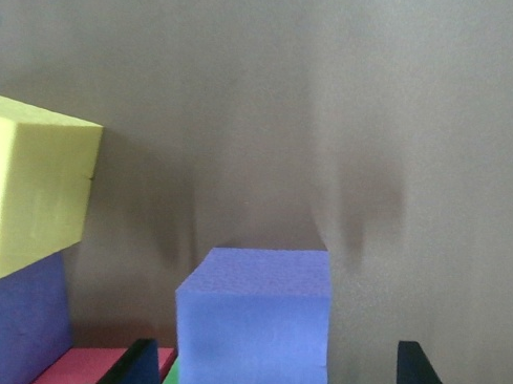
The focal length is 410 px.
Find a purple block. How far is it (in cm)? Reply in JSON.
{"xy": [254, 305], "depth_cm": 14.4}
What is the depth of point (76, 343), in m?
0.224
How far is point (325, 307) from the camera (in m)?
0.146
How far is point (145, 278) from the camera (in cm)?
21.5
